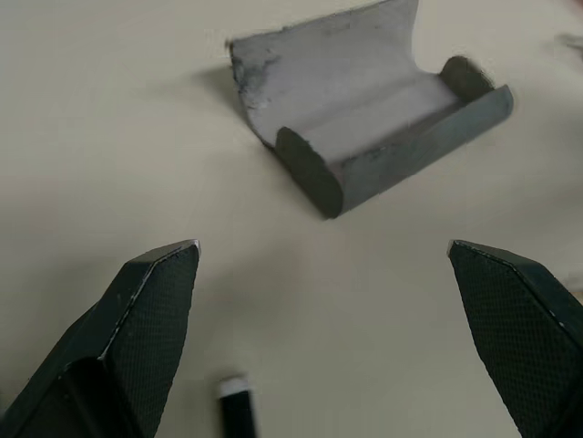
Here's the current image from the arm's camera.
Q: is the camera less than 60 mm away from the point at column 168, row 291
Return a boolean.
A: false
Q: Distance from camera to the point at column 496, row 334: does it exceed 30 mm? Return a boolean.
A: true
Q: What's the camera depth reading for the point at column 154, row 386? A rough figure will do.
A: ~69 mm
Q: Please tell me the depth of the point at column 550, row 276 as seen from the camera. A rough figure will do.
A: ~72 mm
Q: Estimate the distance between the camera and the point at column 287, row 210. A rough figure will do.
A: ~189 mm
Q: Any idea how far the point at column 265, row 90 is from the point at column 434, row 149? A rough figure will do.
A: ~109 mm
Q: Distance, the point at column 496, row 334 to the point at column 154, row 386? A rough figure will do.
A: ~73 mm
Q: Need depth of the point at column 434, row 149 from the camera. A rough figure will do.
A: ~216 mm
